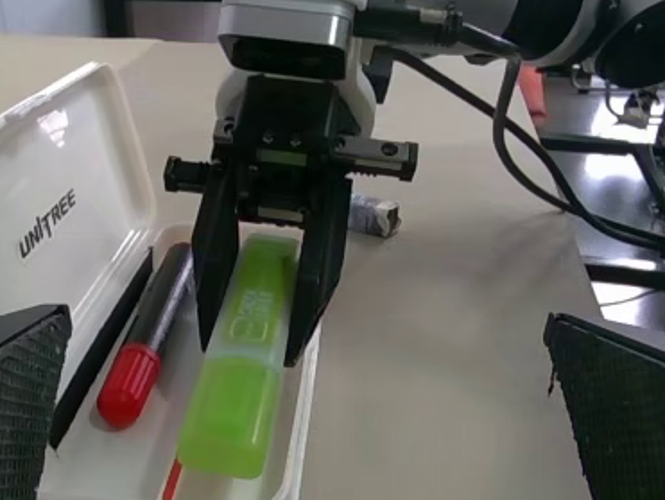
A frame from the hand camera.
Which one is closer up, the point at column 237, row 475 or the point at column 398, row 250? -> point at column 237, row 475
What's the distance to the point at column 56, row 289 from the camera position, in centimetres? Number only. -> 24.5
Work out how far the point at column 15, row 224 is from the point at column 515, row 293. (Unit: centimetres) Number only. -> 23.1
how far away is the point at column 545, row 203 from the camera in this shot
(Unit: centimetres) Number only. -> 44.4
